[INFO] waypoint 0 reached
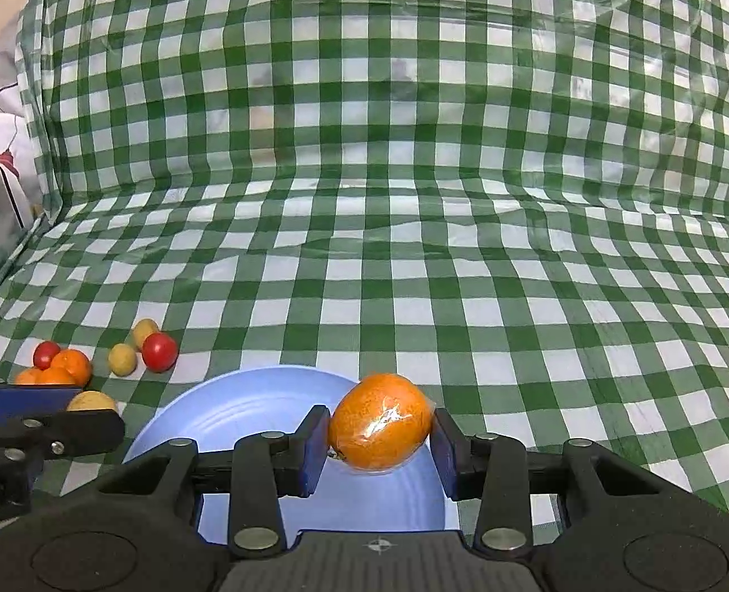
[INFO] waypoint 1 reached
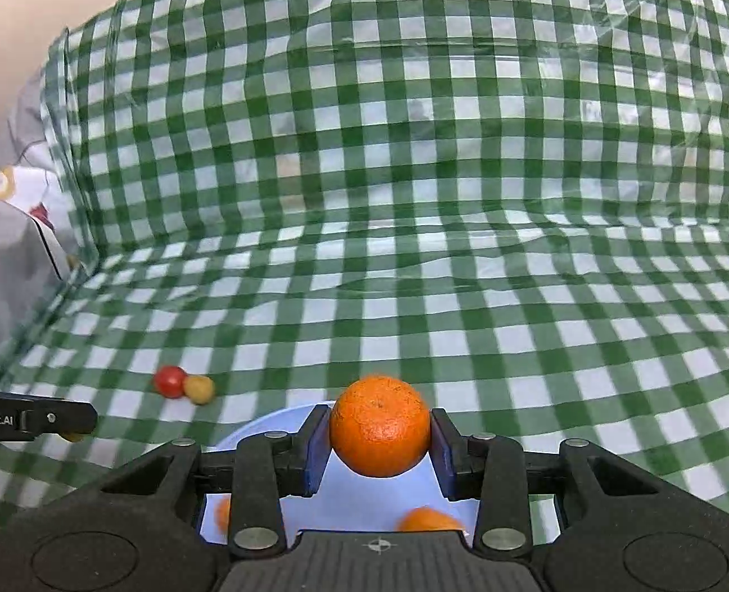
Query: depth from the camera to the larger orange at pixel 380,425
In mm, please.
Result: About 117 mm.
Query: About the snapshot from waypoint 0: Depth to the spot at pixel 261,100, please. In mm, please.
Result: About 496 mm.
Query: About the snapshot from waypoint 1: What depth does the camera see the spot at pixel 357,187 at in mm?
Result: About 562 mm.
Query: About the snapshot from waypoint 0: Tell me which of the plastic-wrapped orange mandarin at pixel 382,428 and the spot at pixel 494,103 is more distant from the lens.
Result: The spot at pixel 494,103.
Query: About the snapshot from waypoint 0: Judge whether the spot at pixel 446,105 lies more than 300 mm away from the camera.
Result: Yep.
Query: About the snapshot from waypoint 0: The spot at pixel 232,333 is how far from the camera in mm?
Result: About 343 mm.
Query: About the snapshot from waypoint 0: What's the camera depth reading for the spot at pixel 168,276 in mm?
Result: About 396 mm.
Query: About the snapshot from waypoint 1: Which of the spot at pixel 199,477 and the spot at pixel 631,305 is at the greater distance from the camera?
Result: The spot at pixel 631,305.
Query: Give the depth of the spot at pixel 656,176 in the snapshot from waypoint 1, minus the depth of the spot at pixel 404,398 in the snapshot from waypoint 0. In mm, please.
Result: 366 mm.
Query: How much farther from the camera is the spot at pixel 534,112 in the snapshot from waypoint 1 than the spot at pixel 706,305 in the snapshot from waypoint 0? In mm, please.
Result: 129 mm.
